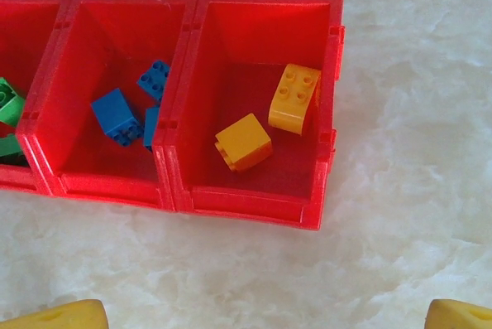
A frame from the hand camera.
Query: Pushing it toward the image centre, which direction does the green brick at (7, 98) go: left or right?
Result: right
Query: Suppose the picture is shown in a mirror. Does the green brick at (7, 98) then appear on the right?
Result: yes
